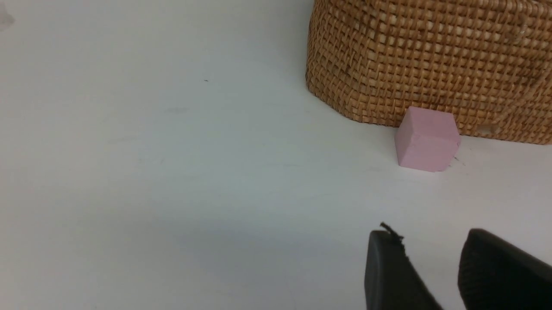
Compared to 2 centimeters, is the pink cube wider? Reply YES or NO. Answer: YES
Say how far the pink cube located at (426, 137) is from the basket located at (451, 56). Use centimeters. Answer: 6 centimeters
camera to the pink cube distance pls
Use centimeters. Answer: 28 centimeters
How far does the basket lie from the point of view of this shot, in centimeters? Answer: 29 centimeters
